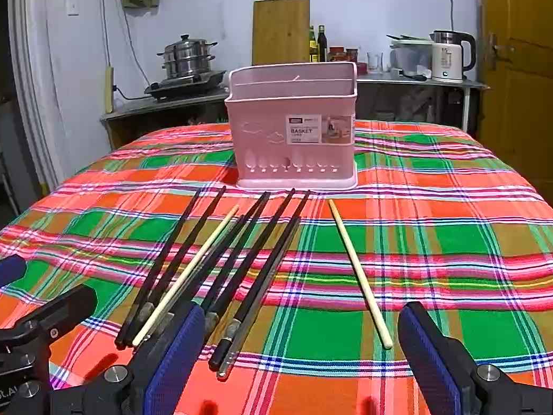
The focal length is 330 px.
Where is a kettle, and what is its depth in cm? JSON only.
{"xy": [447, 61], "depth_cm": 118.6}
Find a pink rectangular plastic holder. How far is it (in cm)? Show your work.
Position in the image: (290, 115)
Endpoints: (230, 126), (354, 126)
Size in pixels = 354 − 230 = 124 px
Actual size ≈ 13.8 cm
Depth = focal length × actual size ÷ size in pixels = 330 × 13.8 ÷ 124 = 36.7 cm
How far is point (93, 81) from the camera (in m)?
1.237
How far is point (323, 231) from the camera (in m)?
0.299
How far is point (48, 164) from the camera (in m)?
1.152
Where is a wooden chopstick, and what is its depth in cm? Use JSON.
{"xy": [343, 232], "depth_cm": 28.9}
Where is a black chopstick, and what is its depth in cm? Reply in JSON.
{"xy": [125, 335], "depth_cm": 19.4}
